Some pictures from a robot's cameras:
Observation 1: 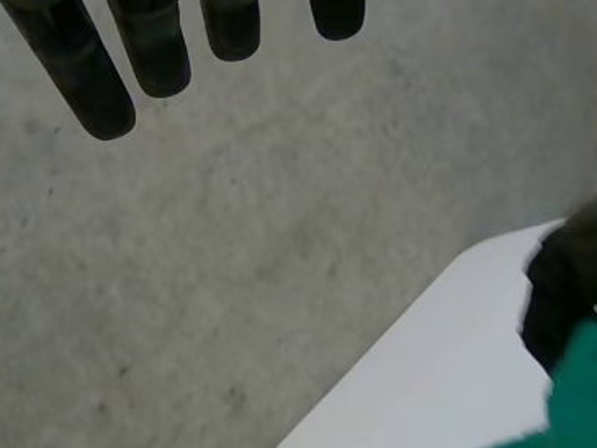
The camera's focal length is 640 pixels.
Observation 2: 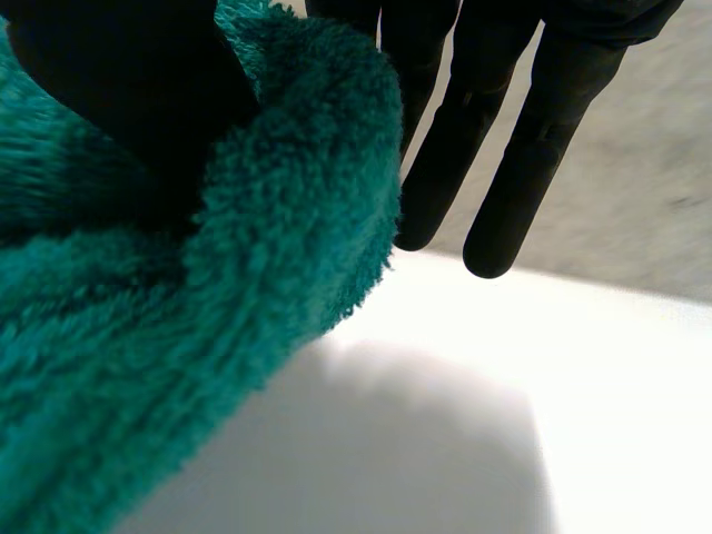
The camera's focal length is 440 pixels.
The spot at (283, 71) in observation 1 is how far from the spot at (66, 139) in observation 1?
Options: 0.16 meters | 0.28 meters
0.28 meters

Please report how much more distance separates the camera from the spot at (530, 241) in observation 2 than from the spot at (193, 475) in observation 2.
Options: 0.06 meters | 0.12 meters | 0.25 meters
0.25 meters

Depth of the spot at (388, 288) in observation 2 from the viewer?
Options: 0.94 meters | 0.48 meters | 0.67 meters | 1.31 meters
0.48 meters

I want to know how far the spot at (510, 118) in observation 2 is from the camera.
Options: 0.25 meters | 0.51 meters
0.51 meters

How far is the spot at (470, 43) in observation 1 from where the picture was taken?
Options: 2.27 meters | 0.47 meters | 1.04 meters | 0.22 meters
1.04 meters

